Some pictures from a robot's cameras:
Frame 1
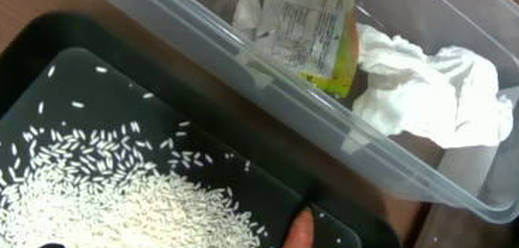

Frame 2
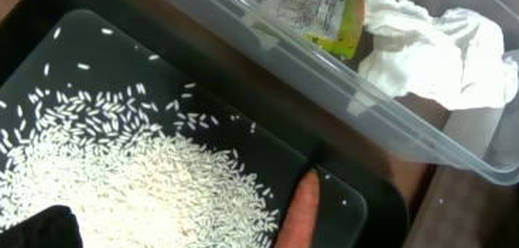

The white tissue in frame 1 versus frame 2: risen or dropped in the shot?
Dropped
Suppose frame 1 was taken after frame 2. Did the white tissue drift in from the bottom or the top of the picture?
The top
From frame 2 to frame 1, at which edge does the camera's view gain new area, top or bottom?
Top
